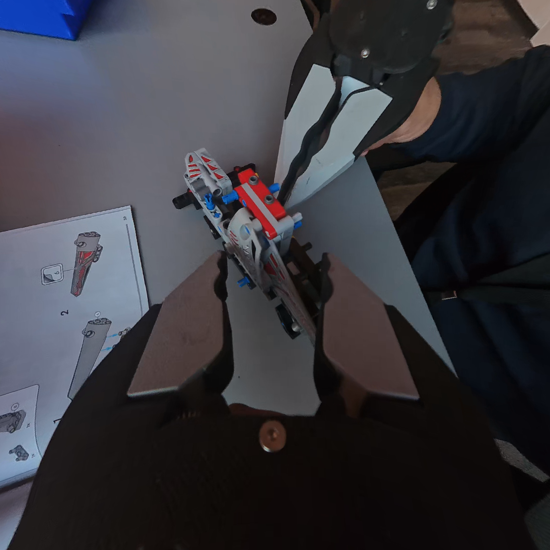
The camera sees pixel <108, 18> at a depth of 29.1cm.
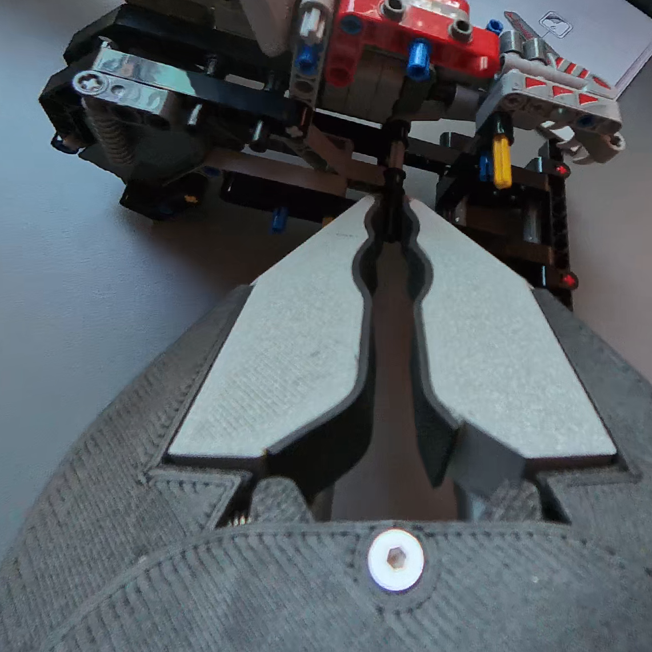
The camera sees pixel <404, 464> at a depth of 15.9cm.
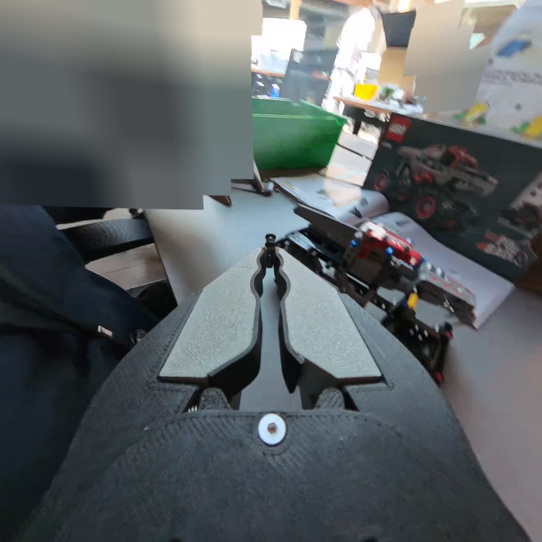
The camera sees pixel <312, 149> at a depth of 50.2cm.
